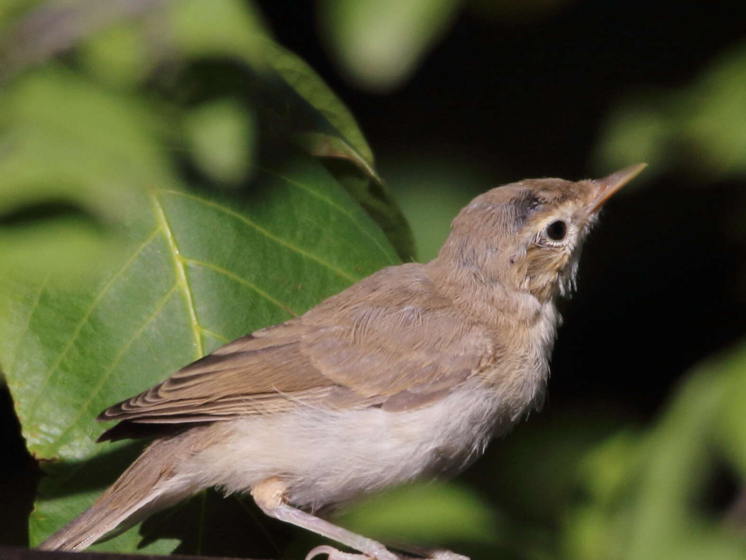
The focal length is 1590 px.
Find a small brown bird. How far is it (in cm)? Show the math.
Position in the image: (368, 382)
Endpoints: (45, 548), (644, 163)
Apparent size = √((644 - 45)² + (548 - 163)²) = 712 px
Physical size ≈ 12.3 cm
Depth = focal length × physical size / apparent size = 1590 × 12.3 / 712 = 27.5 cm
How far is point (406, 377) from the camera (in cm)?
27.6
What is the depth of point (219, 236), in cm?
24.7
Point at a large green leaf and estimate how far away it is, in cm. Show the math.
Position in the image: (173, 313)
Endpoints: (22, 429), (339, 187)
Apparent size = √((339 - 22)² + (429 - 187)²) = 399 px
Physical size ≈ 6.2 cm
Depth = focal length × physical size / apparent size = 1590 × 6.2 / 399 = 24.7 cm
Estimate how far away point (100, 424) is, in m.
0.245
